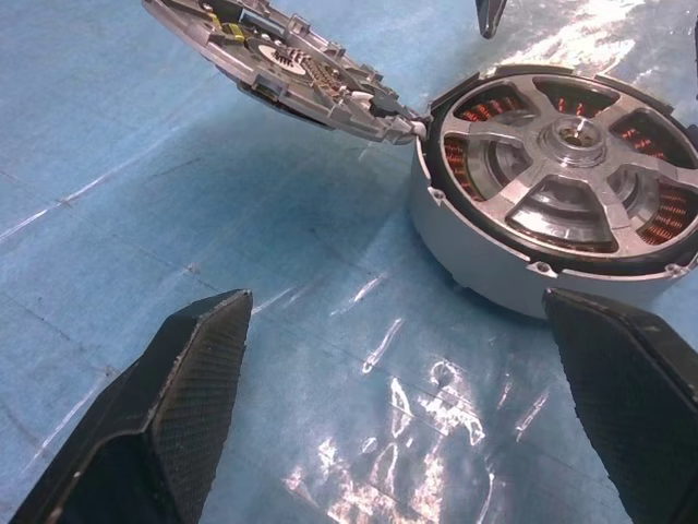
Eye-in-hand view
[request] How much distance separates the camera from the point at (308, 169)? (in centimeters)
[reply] 17.2 centimeters.
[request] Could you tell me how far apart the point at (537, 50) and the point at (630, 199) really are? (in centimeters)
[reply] 14.4 centimeters.
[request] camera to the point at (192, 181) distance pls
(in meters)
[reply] 0.167 meters.
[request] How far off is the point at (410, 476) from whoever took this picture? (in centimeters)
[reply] 11.2 centimeters.
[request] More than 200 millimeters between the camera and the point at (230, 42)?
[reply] No.
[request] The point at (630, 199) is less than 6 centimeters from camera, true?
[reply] No.
